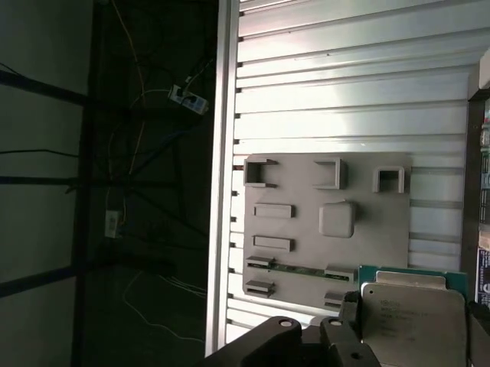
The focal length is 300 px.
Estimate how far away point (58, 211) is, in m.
1.497
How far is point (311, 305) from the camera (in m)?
0.332
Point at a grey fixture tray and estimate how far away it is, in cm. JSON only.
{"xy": [325, 214], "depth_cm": 23.5}
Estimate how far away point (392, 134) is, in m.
0.310
